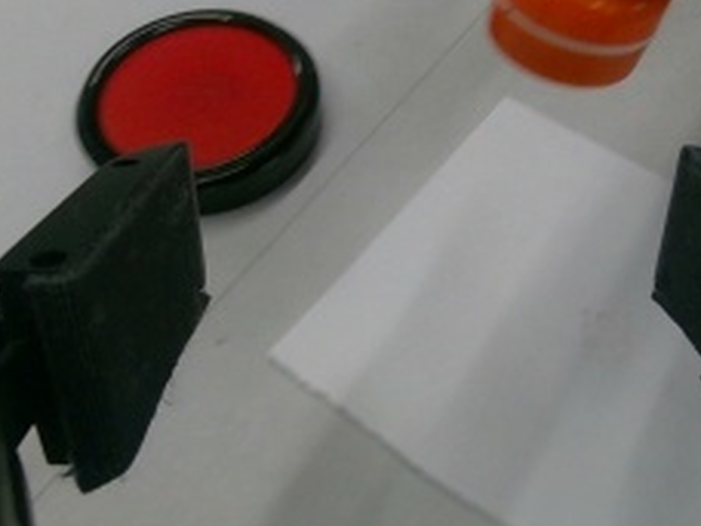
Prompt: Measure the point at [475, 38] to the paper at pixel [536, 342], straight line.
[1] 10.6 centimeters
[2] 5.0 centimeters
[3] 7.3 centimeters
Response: 1

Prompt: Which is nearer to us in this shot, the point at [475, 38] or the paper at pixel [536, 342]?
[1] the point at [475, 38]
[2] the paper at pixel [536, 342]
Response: 2

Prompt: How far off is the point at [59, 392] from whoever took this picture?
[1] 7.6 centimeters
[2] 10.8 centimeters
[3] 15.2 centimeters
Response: 1

